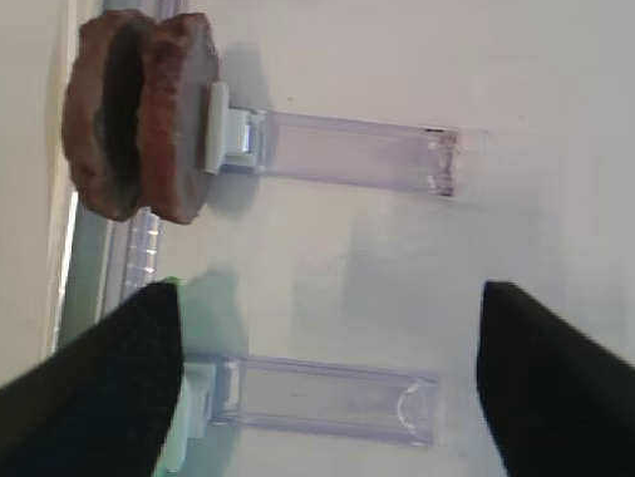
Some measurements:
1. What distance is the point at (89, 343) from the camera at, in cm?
roughly 9.4 cm
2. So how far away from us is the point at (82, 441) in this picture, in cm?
roughly 8.0 cm
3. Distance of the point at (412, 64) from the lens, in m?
roughly 0.313 m
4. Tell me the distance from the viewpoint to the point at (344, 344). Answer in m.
roughly 0.315 m
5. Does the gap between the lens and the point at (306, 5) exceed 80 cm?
no
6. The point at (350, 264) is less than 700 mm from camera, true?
yes
